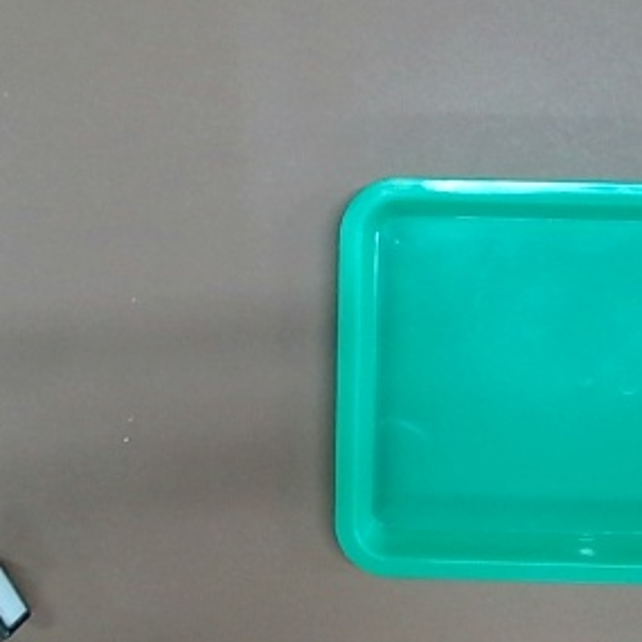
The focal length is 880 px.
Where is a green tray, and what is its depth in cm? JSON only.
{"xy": [595, 377], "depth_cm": 58.7}
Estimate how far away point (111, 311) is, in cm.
59.0
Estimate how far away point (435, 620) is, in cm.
61.9
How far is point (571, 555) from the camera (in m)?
0.589
